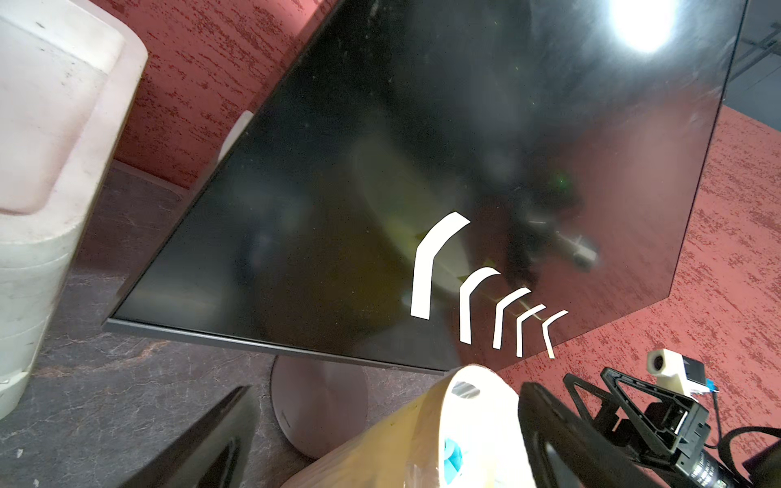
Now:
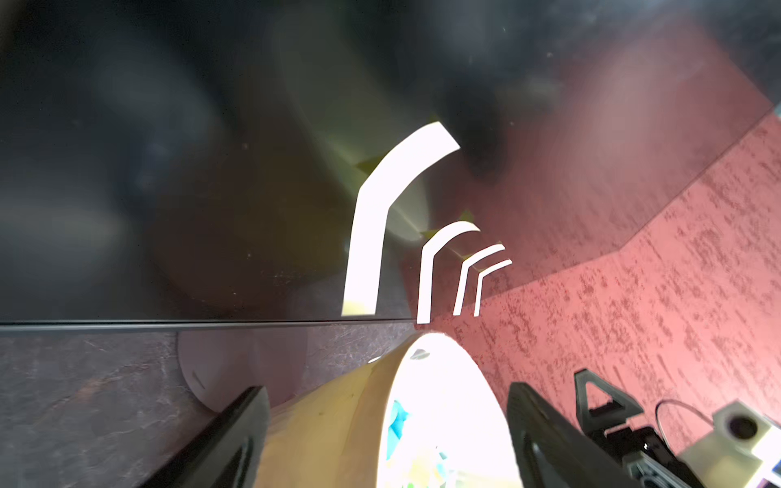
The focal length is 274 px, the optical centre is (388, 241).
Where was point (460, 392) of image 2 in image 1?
[514, 435]
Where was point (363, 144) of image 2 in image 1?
[417, 221]
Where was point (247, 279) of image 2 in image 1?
[347, 310]
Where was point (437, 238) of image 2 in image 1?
[469, 281]
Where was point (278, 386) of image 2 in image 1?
[344, 434]
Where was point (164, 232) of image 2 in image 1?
[321, 275]
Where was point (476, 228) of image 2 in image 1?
[498, 272]
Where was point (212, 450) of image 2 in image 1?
on the gripper
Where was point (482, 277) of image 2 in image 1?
[521, 322]
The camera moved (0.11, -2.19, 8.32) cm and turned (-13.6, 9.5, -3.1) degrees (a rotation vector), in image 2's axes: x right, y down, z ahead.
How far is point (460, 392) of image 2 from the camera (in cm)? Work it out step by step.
In image 1: (514, 435)
Lens distortion: small, but non-square pixels can throw off triangulation
Estimated depth ~ 31.7 cm
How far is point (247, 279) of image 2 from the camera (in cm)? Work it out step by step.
In image 1: (347, 310)
Lens distortion: small
Without the rotation = (347, 310) rotated by (13.6, -9.5, 3.1) degrees = (299, 241)
Disparity in x = 299 - 247 = 52 px
Pixels from centre = 299 - 388 = -89 px
Depth = (focal length * move right - pixels from centre * move ahead) / disparity = (274 * 0.11 - (-89) * 8.32) / 52 = (30.14 - (-740.48)) / 52 = 770.62 / 52 = 14.8 cm
